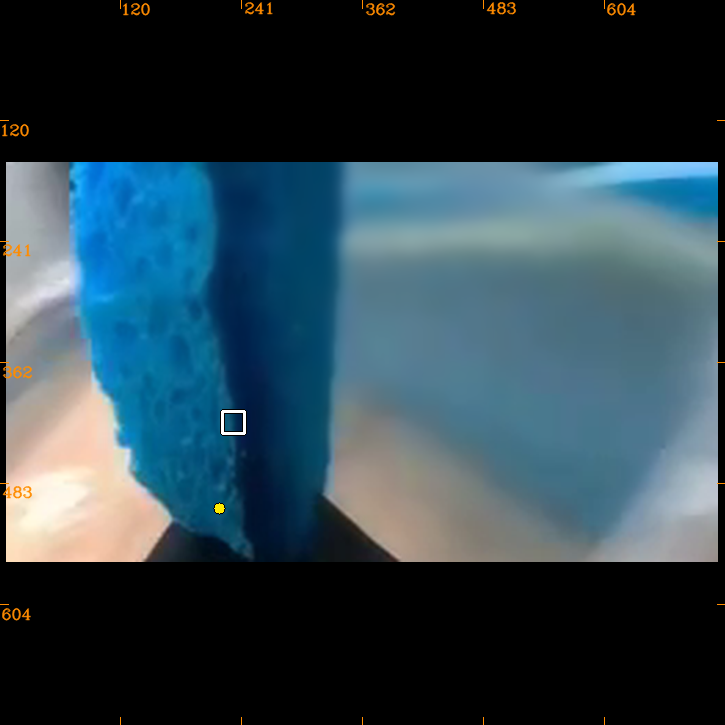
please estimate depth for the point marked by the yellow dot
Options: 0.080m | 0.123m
0.080m
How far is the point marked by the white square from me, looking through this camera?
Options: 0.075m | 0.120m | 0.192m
0.075m
